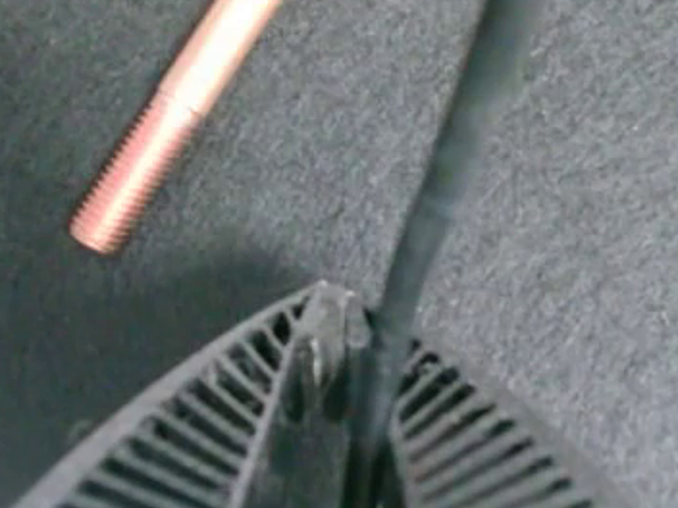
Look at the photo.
The point at (284, 383) appears at a camera distance of 0.109 m.
Seen from the camera, the point at (519, 152) lies at a depth of 0.151 m.
Seen from the camera, the bolt seen at (210, 68) lies at a depth of 0.156 m.
The camera is separated from the point at (299, 349) by 0.117 m.
Of the point at (307, 295) and the point at (501, 147), the more remote from the camera is the point at (501, 147).
Going straight from the point at (559, 16) to the bolt seen at (210, 68) covers 0.064 m.
Measured from the camera, the point at (266, 81) is 0.161 m away.
